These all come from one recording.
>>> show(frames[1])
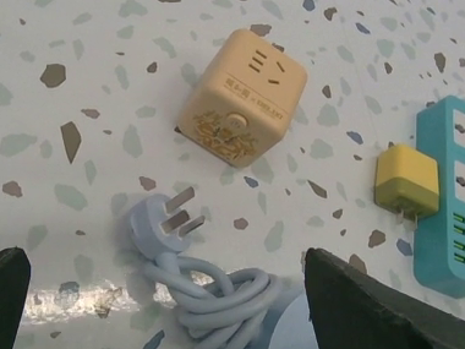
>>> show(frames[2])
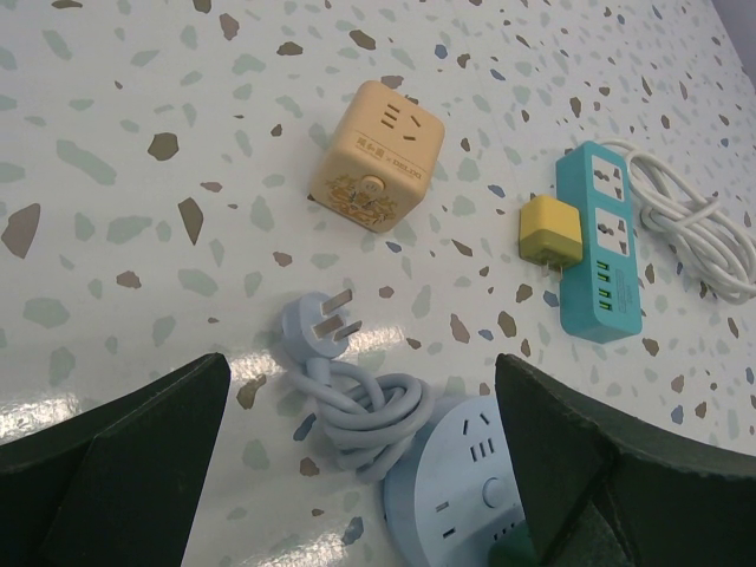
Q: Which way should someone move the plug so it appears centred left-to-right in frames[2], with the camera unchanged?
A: Left
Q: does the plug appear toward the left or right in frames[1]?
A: Left
